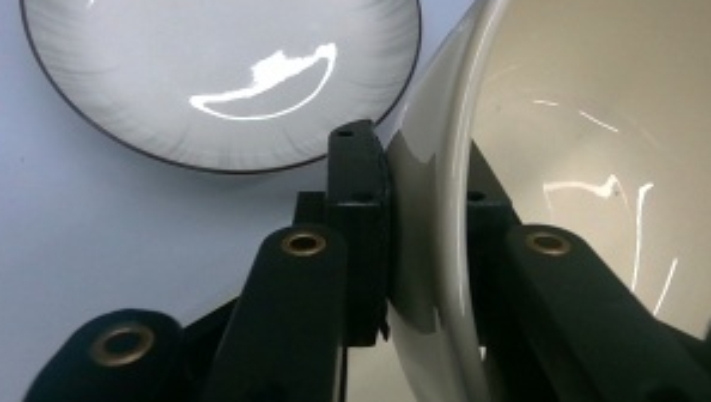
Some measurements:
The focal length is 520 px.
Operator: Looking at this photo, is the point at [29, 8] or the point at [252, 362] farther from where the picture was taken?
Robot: point at [29, 8]
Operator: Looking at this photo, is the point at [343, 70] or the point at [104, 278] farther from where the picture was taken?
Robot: point at [343, 70]
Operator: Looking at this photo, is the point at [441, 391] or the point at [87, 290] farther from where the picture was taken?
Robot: point at [87, 290]
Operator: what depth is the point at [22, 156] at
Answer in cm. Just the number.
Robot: 22.5
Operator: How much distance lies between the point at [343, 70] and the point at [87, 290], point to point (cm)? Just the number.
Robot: 15.6
